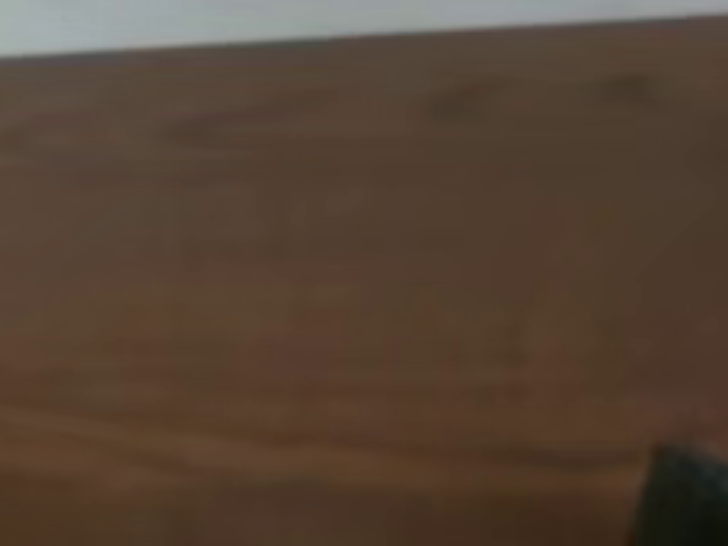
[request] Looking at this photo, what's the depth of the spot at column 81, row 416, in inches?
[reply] 15.5
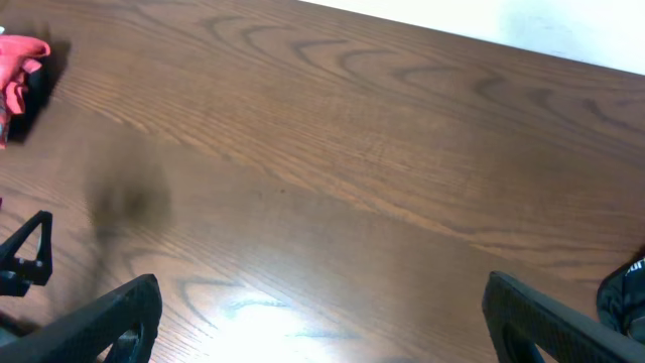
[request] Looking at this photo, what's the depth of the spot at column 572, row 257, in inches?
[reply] 18.2
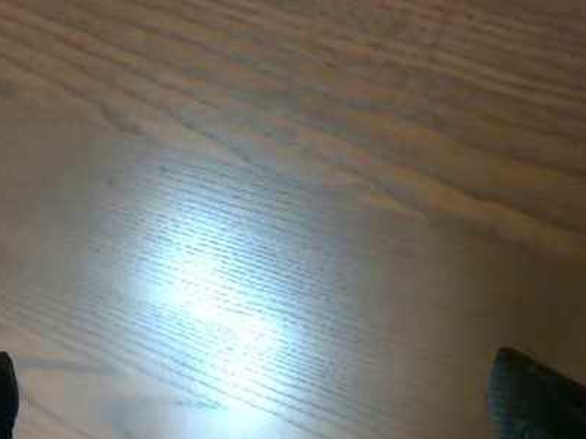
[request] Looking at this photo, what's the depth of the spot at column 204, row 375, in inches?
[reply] 13.4
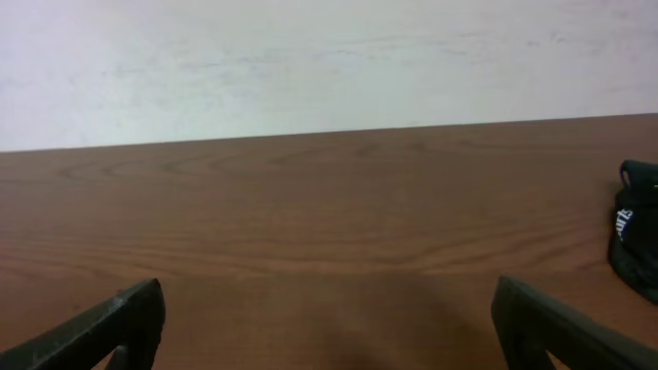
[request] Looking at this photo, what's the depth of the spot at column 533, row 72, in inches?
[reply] 21.4
